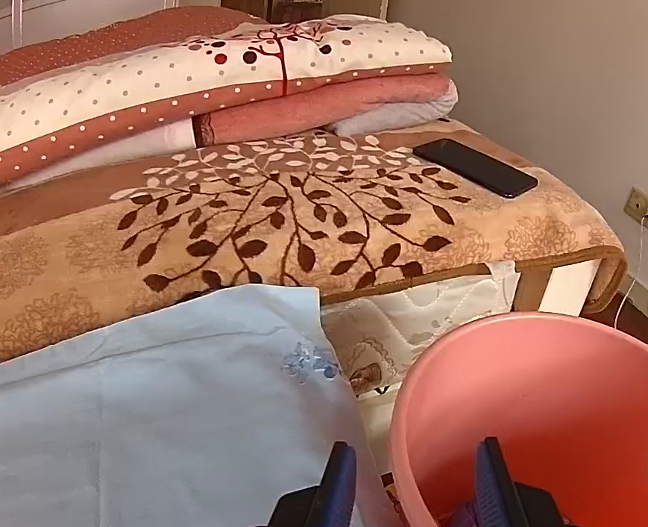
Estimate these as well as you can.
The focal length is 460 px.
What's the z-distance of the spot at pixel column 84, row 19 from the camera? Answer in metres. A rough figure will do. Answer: Approximately 1.93 metres.
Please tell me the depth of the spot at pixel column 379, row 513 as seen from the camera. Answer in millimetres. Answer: It's about 204 millimetres away.
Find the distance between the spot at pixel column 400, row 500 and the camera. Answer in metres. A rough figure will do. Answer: About 0.18 metres from the camera.
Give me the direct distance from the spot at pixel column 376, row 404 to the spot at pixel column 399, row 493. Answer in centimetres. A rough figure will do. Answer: Best guess: 34 centimetres.
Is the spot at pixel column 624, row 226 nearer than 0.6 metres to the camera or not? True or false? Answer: false
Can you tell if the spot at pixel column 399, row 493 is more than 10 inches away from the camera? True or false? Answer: false
